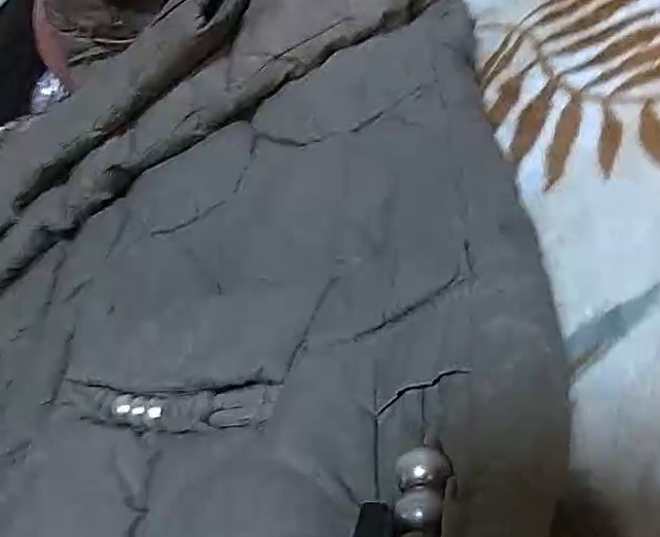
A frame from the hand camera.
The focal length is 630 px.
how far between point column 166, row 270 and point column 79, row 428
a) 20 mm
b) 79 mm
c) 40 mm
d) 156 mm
b)
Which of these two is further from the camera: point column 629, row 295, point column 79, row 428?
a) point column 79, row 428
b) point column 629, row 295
a)
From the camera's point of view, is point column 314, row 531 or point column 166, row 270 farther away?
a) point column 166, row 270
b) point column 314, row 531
a)
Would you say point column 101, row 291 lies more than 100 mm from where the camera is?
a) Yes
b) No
a)
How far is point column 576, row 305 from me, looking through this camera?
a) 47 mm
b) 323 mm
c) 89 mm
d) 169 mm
d)
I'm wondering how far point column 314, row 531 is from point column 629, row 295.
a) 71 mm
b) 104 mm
b)
